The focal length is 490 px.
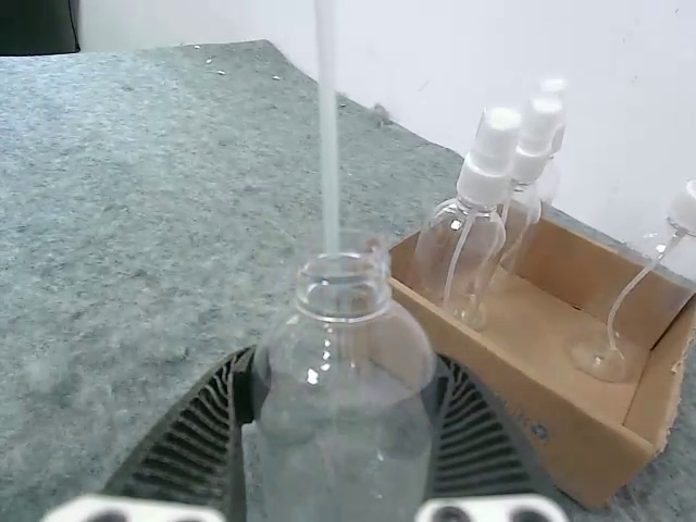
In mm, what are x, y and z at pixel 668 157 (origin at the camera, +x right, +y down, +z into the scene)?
(281, -95, 445)

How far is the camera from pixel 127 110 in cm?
47.9

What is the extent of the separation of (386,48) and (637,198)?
0.334m

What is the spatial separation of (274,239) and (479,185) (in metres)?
0.163

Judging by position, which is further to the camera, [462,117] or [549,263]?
[462,117]

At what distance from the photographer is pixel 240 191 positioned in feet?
1.327

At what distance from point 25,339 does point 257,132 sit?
293 mm

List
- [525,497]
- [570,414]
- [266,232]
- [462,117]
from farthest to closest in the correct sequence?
[462,117] → [266,232] → [570,414] → [525,497]

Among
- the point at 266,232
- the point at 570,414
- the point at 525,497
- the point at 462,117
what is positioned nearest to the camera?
the point at 525,497

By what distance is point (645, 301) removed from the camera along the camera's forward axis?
1.099 feet

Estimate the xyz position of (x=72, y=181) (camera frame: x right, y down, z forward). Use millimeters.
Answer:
(-222, -63, 382)

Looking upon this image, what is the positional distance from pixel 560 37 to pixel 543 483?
488 mm

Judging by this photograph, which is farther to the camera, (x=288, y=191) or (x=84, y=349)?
(x=288, y=191)

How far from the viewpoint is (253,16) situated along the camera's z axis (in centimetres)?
73.2

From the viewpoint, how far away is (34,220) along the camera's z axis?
34.2cm

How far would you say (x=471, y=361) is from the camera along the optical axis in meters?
0.255

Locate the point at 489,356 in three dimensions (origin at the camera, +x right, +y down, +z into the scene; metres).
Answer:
(0.066, 0.047, 0.246)

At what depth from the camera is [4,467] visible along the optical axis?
214mm

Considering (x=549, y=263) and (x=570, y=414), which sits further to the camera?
(x=549, y=263)

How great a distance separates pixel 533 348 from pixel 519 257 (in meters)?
0.080

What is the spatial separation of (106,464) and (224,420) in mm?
168

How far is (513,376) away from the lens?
9.48 inches

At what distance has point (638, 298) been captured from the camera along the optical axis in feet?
1.106
